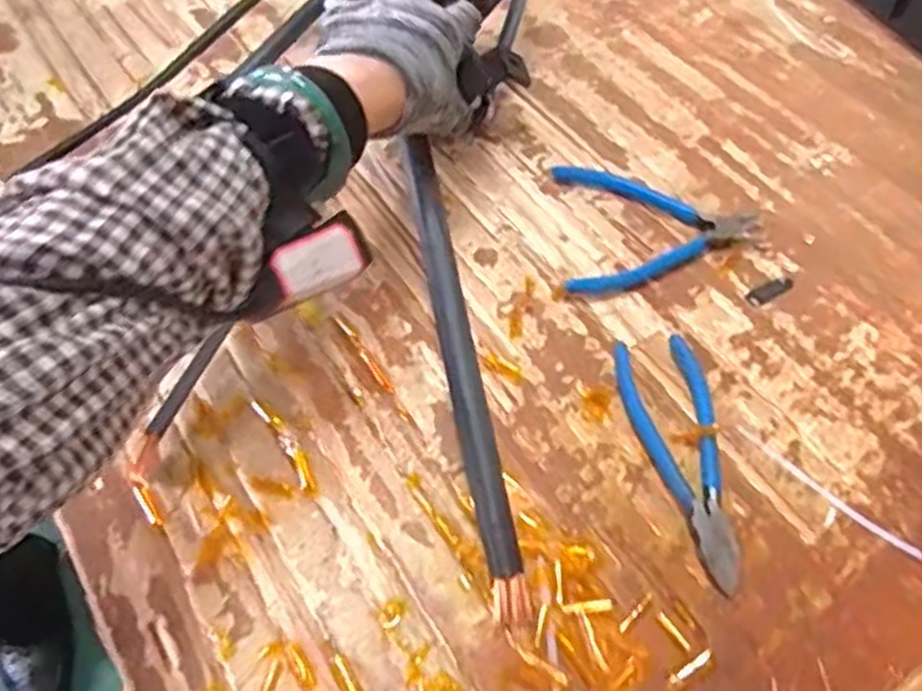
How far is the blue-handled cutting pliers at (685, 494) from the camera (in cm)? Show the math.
Opposite edges: (614, 343), (731, 596)
True span across the view ≈ 15.6 cm
Span in pixels = √((731 - 614)² + (596 - 343)²) = 279 px
Focal length ≈ 760 px
Distance = focal length × true span / span in pixels = 760 × 15.6 / 279 = 42.5 cm
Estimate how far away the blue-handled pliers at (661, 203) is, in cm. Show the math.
Opposite edges: (549, 172), (757, 228)
True span across the view ≈ 14.7 cm
Span in pixels = √((757 - 549)² + (228 - 172)²) = 215 px
Distance = focal length × true span / span in pixels = 760 × 14.7 / 215 = 52.0 cm
